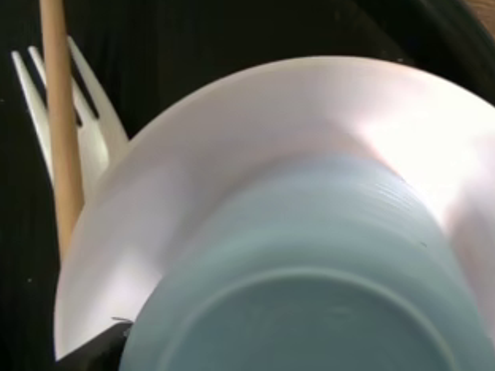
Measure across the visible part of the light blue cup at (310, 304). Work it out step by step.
Real span ≈ 4.9 cm
Edge pixels: (146, 304), (473, 304)
Span in pixels = 473 - 146 = 327 px
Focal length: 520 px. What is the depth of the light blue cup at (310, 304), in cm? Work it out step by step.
Distance = focal length * real span / span in pixels = 520 * 4.9 / 327 = 7.8 cm
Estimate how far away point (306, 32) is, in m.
0.155
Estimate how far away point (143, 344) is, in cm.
7.4
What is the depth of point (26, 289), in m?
0.159
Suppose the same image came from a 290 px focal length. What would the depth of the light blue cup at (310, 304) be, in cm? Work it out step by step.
Distance = focal length * real span / span in pixels = 290 * 4.9 / 327 = 4.3 cm
